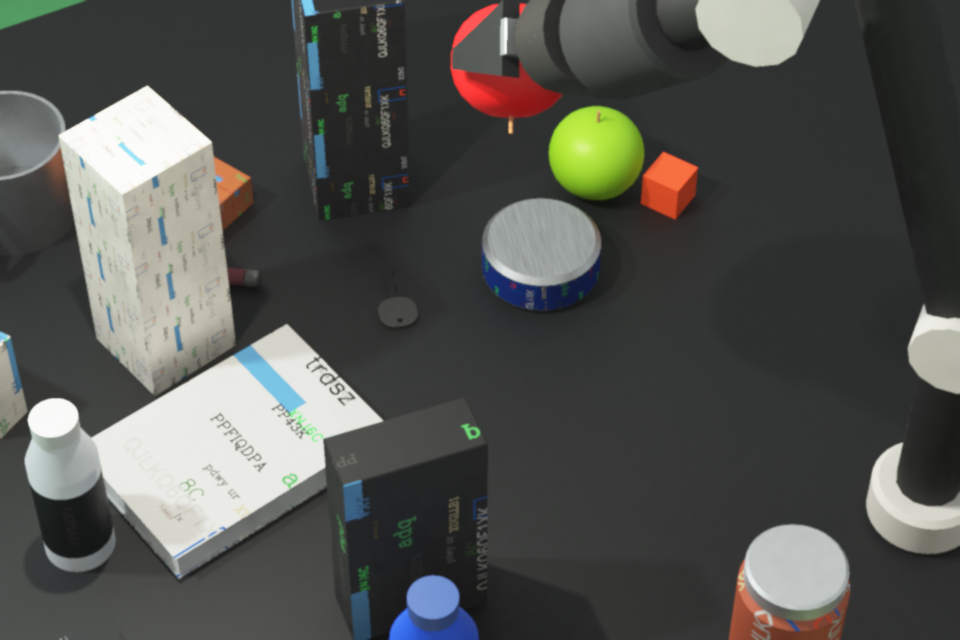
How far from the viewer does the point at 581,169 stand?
1708 millimetres

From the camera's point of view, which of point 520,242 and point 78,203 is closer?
point 78,203

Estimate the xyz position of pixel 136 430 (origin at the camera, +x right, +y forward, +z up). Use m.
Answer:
(-0.231, 1.580, -0.074)

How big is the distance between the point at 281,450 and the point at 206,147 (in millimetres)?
212

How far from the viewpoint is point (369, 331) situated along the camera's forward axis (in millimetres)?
1666

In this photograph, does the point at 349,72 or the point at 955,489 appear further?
the point at 349,72

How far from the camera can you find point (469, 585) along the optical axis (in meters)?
1.494

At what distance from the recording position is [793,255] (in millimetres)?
1715

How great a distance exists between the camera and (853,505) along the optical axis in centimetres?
156.7

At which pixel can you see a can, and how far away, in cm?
(541, 254), 166.8 cm

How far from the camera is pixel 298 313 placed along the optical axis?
66.04 inches

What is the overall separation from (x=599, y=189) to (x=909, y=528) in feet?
1.173

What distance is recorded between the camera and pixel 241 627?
1503 millimetres

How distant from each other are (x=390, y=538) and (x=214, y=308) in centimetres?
26.8

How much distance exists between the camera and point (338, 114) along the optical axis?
5.446 ft

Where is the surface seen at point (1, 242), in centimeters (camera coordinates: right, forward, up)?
(-34.7, 170.3, 5.6)

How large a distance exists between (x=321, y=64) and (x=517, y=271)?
20.0 centimetres

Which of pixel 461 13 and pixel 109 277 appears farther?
pixel 461 13

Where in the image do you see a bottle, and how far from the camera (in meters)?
[68,488], 1.464 meters
